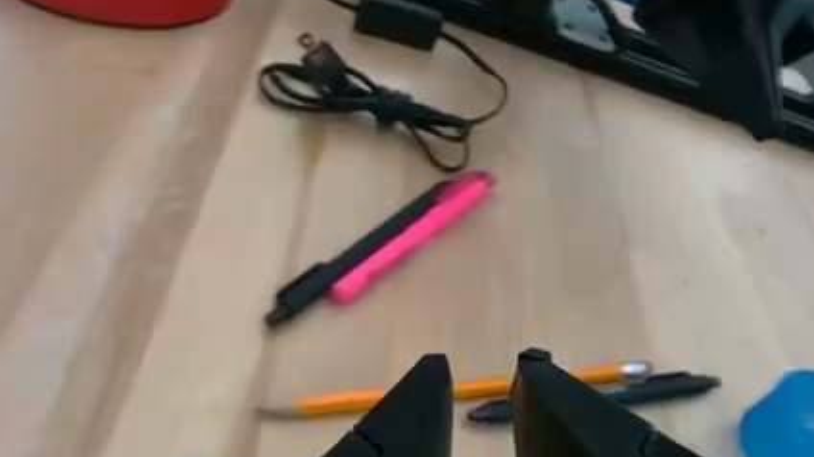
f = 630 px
Versus the black pen at 669,384, is the pink pen at 467,191 further right or further left in the image?
Answer:
left
In the picture, is the orange pencil at 344,402 further left or further right than the black pen at 669,384?
Answer:
left
As the frame is displayed, does the orange pencil at 344,402 sit down or up from the pink pen at 467,191?
Answer:
down
Against the pink pen at 467,191, is the black pen at 669,384 down or up in the picture?
Answer:
down
